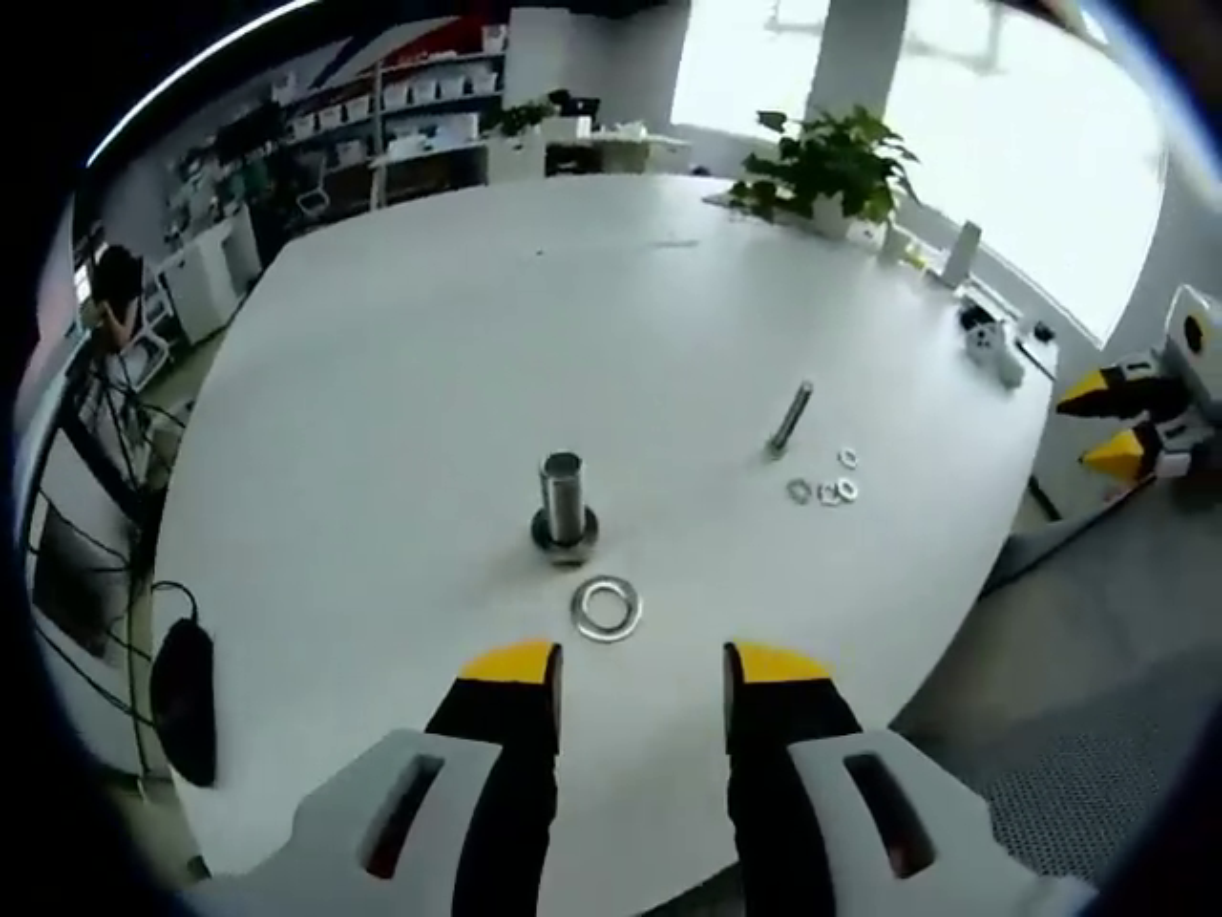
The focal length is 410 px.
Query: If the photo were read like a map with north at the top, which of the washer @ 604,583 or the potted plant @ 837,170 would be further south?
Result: the washer
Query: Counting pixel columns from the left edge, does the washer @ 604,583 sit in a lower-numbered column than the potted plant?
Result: yes
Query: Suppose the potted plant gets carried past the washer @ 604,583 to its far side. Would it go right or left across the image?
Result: left
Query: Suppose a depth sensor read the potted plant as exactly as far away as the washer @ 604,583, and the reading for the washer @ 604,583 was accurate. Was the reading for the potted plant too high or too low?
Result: too low
